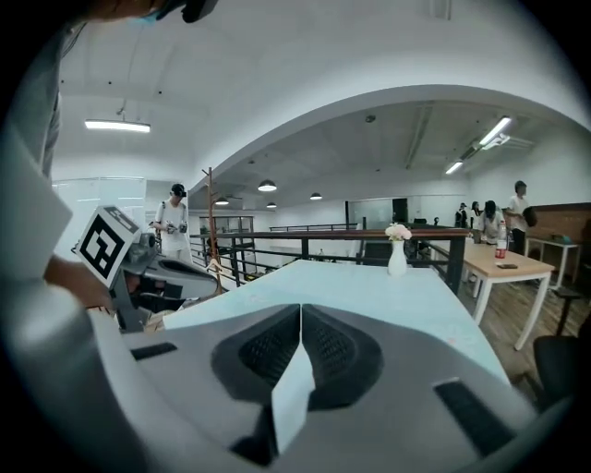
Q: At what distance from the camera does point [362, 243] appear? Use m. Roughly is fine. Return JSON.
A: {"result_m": 5.4}
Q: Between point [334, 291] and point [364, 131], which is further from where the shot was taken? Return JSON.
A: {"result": "point [364, 131]"}
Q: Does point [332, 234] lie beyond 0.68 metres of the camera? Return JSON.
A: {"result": true}
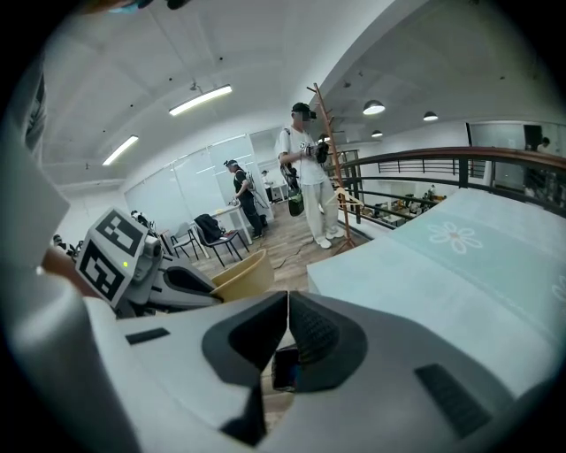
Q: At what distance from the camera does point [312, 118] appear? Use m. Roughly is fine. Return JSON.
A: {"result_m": 1.2}
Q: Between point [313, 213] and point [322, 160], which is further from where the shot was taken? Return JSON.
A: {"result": "point [313, 213]"}
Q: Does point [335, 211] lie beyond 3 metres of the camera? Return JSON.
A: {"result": false}
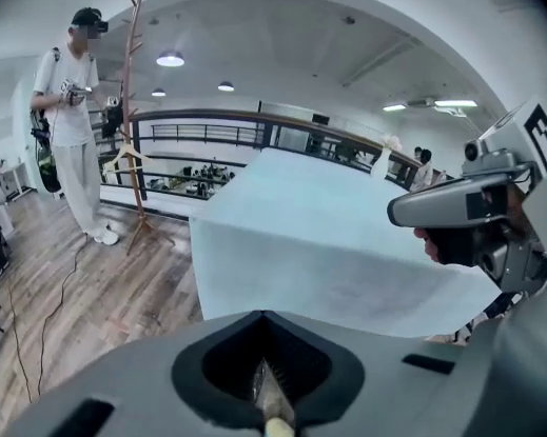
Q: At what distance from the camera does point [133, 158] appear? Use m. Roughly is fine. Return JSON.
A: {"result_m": 0.8}
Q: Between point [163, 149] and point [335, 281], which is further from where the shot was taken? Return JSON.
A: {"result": "point [163, 149]"}
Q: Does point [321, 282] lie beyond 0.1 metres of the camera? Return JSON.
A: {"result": true}
